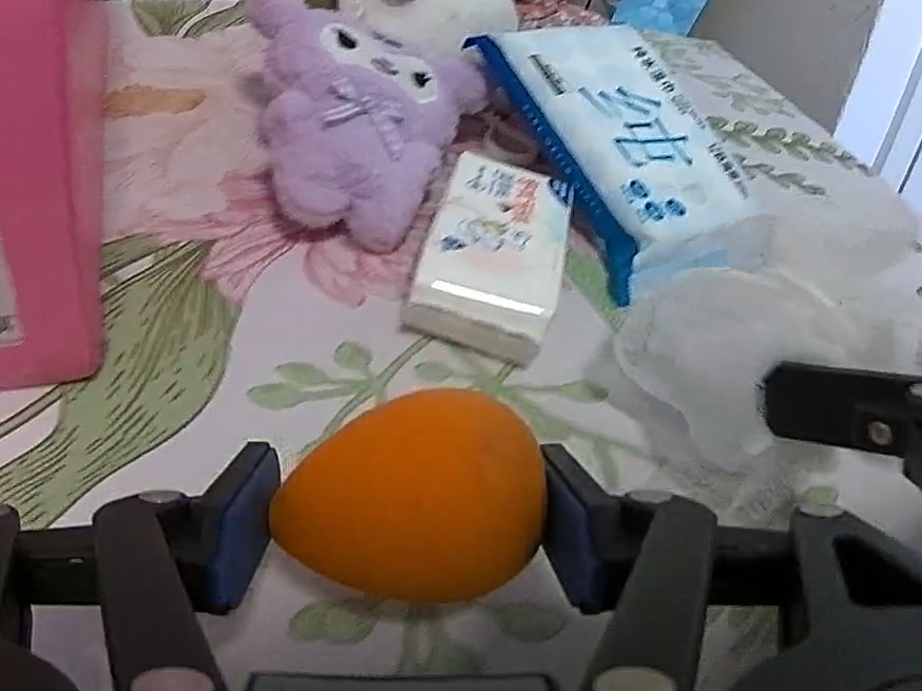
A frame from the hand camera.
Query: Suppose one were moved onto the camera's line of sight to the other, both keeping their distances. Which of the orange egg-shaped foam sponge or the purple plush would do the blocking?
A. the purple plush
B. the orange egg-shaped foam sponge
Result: B
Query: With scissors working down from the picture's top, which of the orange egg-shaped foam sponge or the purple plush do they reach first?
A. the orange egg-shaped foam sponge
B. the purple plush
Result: B
